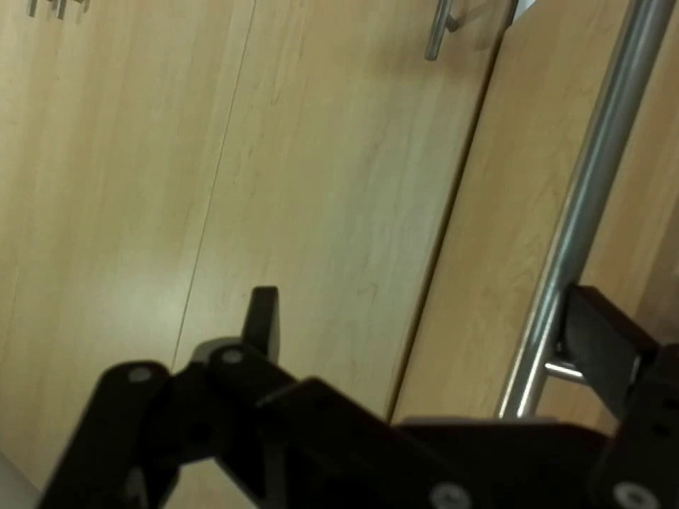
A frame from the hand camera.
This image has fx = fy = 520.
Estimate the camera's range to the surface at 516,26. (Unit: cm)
46.2
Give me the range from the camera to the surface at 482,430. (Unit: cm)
9.5
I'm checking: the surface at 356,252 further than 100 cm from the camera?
No.
